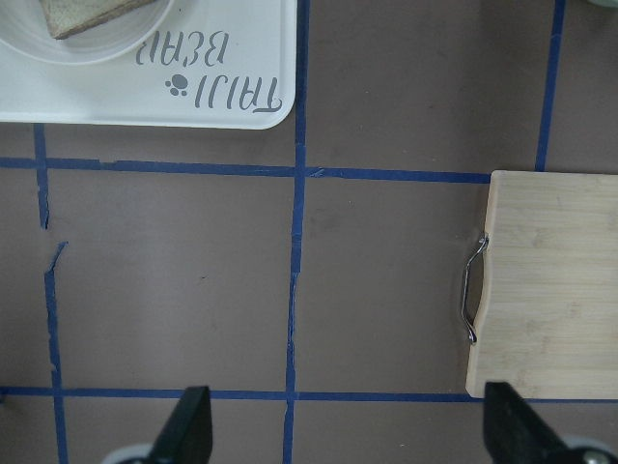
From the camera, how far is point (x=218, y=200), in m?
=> 0.437 m
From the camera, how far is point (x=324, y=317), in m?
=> 0.466 m
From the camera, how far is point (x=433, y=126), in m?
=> 0.433 m
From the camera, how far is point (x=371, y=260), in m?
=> 0.456 m
